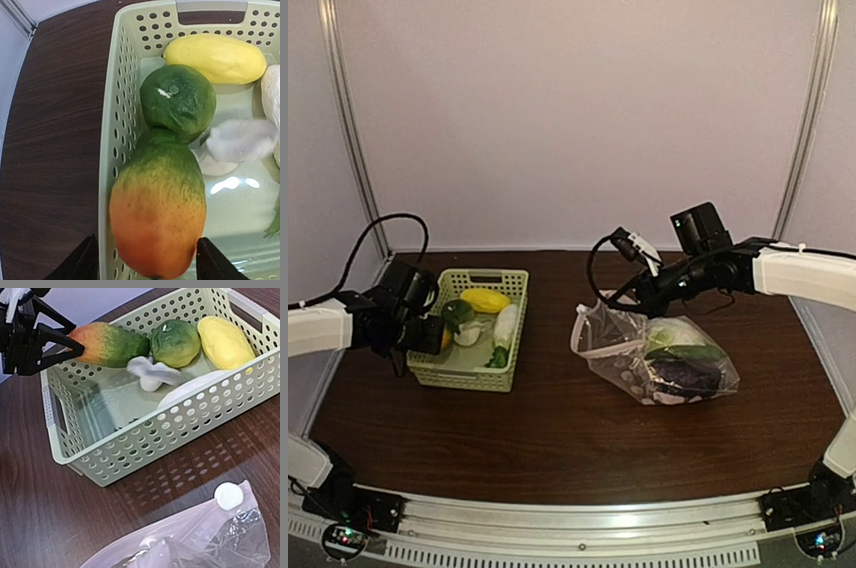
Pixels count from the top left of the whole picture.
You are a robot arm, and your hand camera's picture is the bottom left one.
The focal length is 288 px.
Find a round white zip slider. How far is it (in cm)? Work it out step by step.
Pixel: (227, 495)
Endpoints: (223, 483), (234, 507)
Apparent size = sqrt((234 - 223)^2 + (507 - 483)^2) = 26 px
Physical size: about 1.6 cm
Distance = focal length * physical size / apparent size = 288 * 1.6 / 26 = 17.7 cm
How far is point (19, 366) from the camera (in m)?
0.303
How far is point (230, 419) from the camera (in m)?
0.337
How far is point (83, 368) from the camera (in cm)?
42.9
